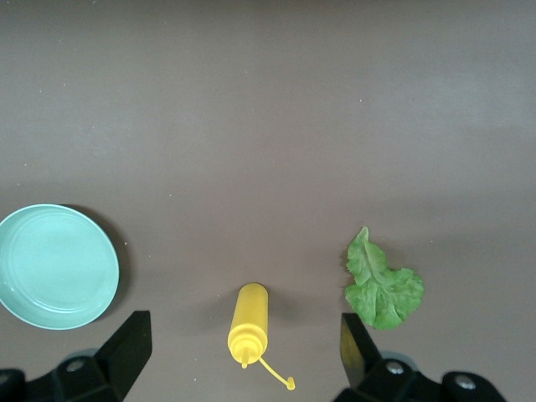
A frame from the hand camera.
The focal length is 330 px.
Is it accurate to tell a viewer of this photo that the leaf located at column 383, row 295 sits on the right side of the yellow bottle located at column 248, row 334?
Answer: Yes
Told to pick the object farther left in the photo, which should the robot choose: the leaf located at column 383, row 295 or the yellow bottle located at column 248, row 334?
Answer: The yellow bottle
